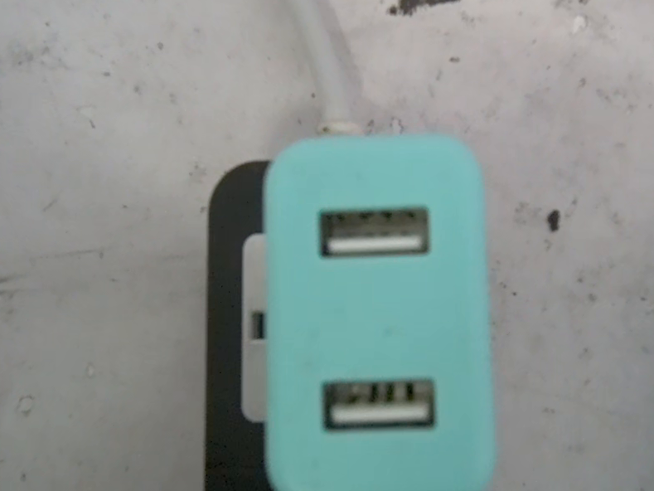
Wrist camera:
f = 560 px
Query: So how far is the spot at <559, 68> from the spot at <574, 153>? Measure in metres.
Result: 0.021 m
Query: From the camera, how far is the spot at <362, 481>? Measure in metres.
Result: 0.059 m
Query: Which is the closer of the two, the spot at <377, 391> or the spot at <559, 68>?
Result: the spot at <377, 391>
